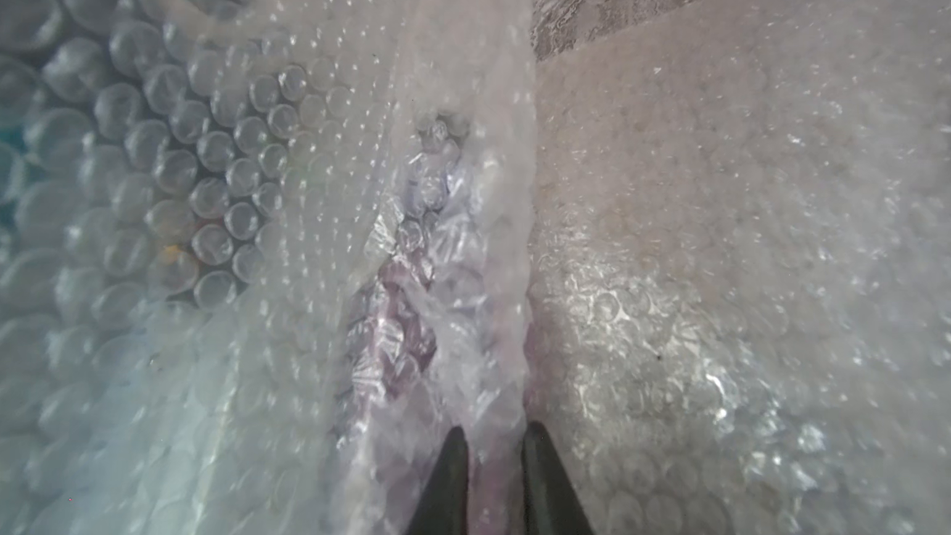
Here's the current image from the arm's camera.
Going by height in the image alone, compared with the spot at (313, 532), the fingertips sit higher.
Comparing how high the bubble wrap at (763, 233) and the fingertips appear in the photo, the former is higher.
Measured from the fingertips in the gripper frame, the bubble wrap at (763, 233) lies 3.4 in right, 0.9 in up and 2.2 in forward.
